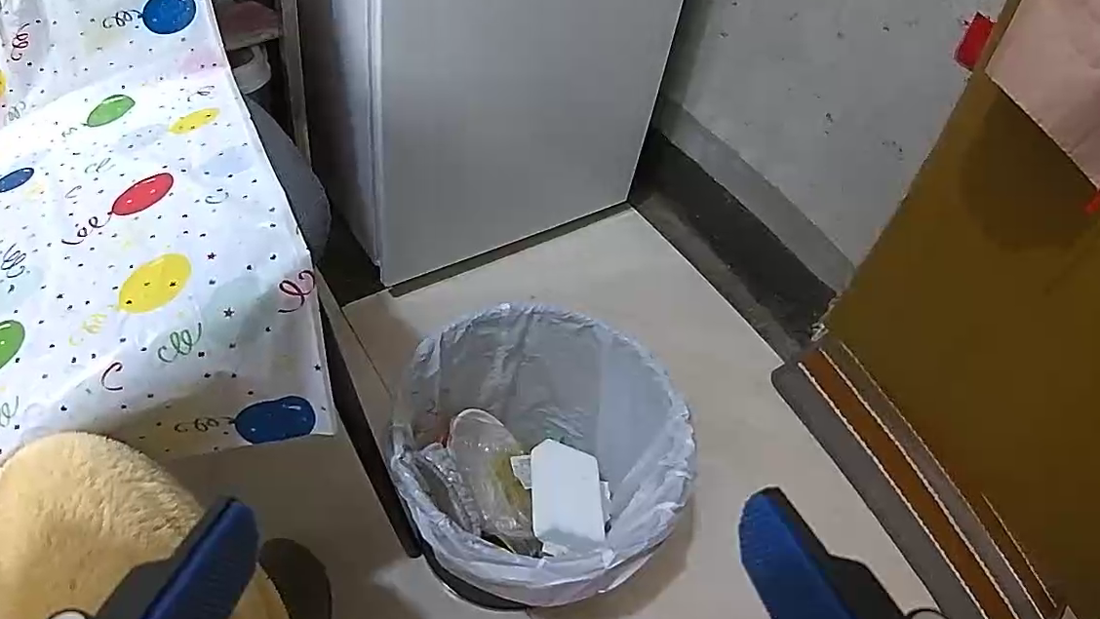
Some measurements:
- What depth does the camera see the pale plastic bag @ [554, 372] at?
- The pale plastic bag @ [554, 372] sits about 64.1 cm away.
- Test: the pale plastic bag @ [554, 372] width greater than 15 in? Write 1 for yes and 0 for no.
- 0
